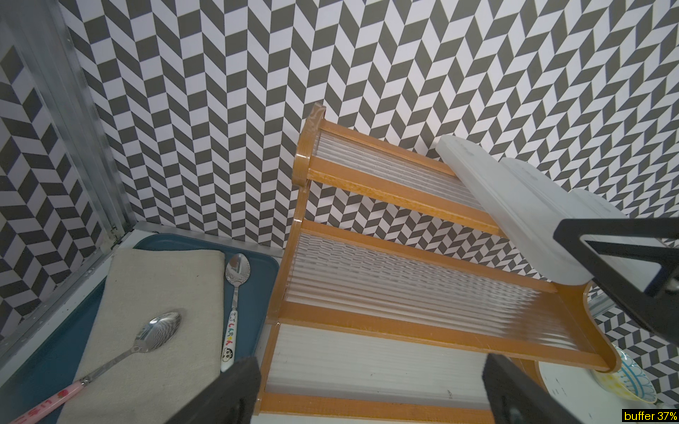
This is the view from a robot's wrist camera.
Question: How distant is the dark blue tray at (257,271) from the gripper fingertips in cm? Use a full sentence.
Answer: Measured at the fingertips, my distance to the dark blue tray at (257,271) is 39.3 cm.

